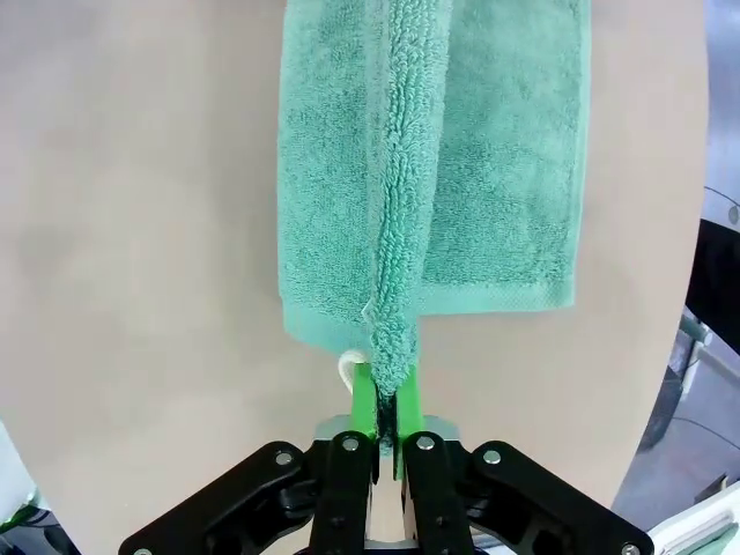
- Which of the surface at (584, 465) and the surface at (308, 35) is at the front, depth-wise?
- The surface at (308, 35)
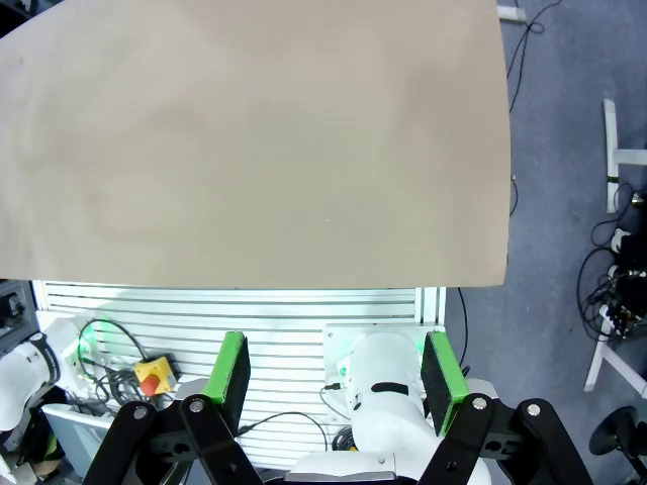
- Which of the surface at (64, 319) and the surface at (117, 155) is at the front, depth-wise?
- The surface at (117, 155)
